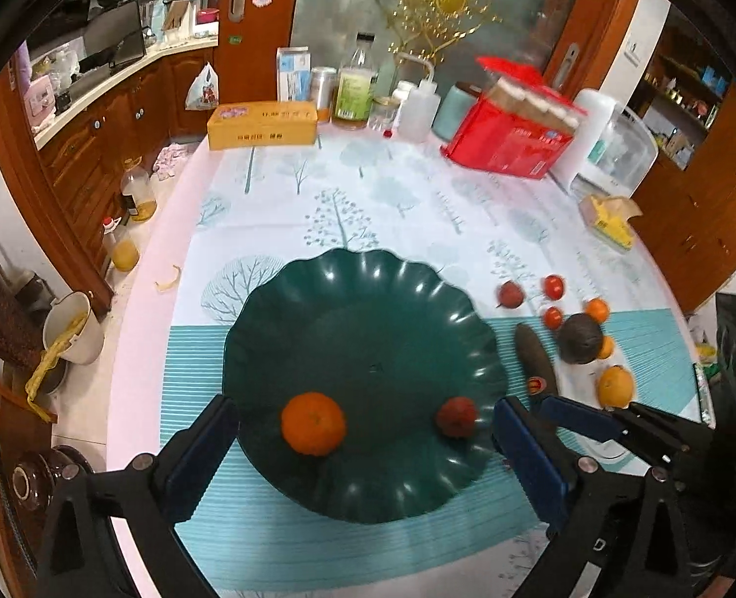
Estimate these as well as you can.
- the spot at pixel column 182, row 156 range from camera: 148.7 cm.
- the spot at pixel column 223, row 336 depth value: 24.0 cm.
- depth at the spot at pixel column 236, row 507: 16.5 cm.
